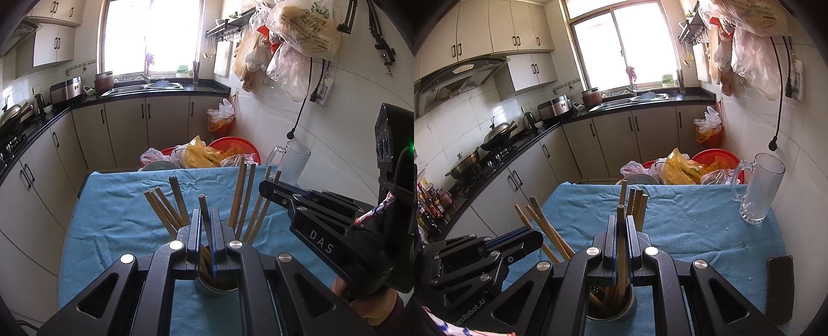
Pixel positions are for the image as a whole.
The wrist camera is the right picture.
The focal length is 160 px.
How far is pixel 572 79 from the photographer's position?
164.4cm

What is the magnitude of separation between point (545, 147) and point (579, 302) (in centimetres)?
141.9

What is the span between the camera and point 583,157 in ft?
5.460

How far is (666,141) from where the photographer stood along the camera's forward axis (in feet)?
4.306

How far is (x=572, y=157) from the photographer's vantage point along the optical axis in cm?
168.4

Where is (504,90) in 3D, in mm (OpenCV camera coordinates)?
(-1159, -898, 1111)

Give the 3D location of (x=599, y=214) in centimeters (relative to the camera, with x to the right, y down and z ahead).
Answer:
(-5.0, 9.7, 41.9)

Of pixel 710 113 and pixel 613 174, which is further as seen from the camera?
pixel 613 174

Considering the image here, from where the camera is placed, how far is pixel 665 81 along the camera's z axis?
1.457 meters

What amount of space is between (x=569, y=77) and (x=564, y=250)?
6.787 ft

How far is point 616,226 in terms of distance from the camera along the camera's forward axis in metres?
0.107

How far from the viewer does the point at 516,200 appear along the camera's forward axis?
975mm

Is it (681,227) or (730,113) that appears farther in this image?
(730,113)

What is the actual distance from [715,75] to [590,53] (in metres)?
1.578

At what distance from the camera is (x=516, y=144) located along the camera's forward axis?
122.3 cm

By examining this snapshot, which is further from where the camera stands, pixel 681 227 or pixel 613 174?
pixel 613 174

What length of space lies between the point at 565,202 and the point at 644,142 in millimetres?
1053
